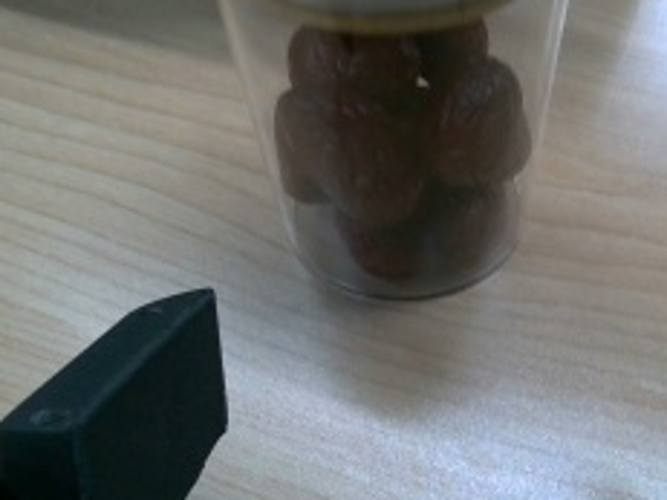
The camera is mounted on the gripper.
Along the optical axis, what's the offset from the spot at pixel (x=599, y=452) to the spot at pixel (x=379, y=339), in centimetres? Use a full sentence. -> Depth-wise, the spot at pixel (x=379, y=339) exceeds the spot at pixel (x=599, y=452) by 2.4cm.
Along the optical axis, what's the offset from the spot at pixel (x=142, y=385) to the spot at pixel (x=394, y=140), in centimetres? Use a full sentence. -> Depth-wise, the spot at pixel (x=394, y=140) exceeds the spot at pixel (x=142, y=385) by 4.3cm.
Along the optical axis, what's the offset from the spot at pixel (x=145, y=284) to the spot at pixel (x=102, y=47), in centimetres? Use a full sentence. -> Depth-wise, the spot at pixel (x=102, y=47) exceeds the spot at pixel (x=145, y=284) by 6.2cm.
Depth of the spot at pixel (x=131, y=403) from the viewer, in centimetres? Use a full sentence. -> Seen from the camera, the spot at pixel (x=131, y=403) lies at a depth of 7.1cm.
